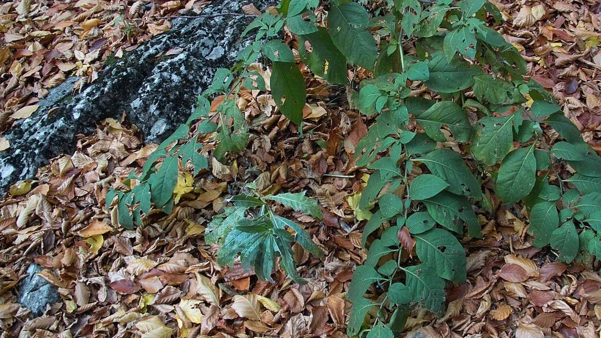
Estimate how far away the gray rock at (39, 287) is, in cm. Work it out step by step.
Opposite edges: (30, 264), (59, 301)
True size ≈ 19.7 cm
Apparent size = sqrt((59 - 30)^2 + (301 - 264)^2) = 47 px
Focal length ≈ 520 px
Depth = focal length * true size / apparent size = 520 * 19.7 / 47 = 218.0 cm
